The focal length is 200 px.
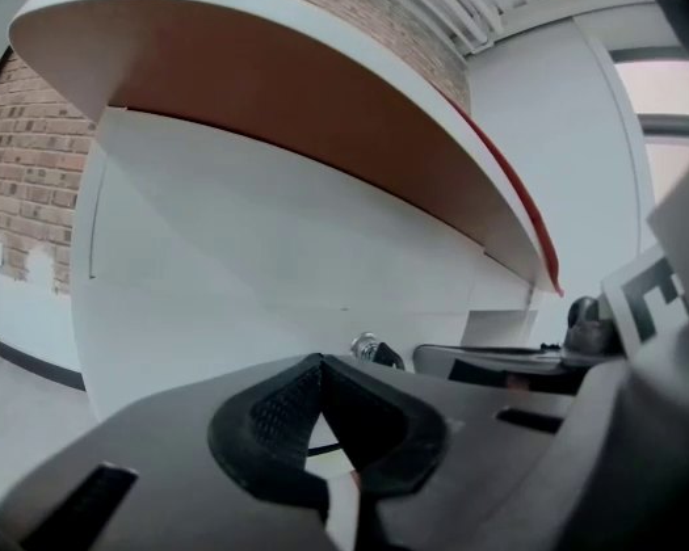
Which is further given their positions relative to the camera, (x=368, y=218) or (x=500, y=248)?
(x=500, y=248)

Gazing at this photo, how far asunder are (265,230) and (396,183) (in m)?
0.07

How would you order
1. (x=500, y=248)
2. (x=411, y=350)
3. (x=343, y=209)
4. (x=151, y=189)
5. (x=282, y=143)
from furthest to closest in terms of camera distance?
1. (x=500, y=248)
2. (x=411, y=350)
3. (x=343, y=209)
4. (x=282, y=143)
5. (x=151, y=189)

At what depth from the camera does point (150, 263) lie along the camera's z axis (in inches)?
2.35

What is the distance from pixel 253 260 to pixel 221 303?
0.03m

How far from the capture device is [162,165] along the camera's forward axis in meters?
0.05

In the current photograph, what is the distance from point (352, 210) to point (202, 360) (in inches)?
4.38

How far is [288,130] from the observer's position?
6.5 centimetres

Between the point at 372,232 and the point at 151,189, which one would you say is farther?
the point at 372,232

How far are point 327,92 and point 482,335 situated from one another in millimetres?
772

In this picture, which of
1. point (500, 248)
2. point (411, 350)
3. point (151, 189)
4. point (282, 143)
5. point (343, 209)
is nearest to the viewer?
point (151, 189)

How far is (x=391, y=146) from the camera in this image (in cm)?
6.7

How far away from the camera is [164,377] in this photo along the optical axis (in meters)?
0.07

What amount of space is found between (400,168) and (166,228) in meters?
0.11

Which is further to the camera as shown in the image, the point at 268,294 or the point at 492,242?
the point at 492,242

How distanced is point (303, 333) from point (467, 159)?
0.11 metres

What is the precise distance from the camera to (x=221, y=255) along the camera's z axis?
0.249 ft

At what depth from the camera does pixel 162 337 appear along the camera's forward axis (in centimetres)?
6.7

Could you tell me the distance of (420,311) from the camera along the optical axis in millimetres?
161

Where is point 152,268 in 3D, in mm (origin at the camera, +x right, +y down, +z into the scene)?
(-80, -1, 61)

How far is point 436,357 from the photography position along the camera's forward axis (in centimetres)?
13.5

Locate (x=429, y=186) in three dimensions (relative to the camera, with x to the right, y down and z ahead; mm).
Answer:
(47, -46, 97)

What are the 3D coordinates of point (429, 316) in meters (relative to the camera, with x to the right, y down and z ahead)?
(0.075, 0.037, 0.170)
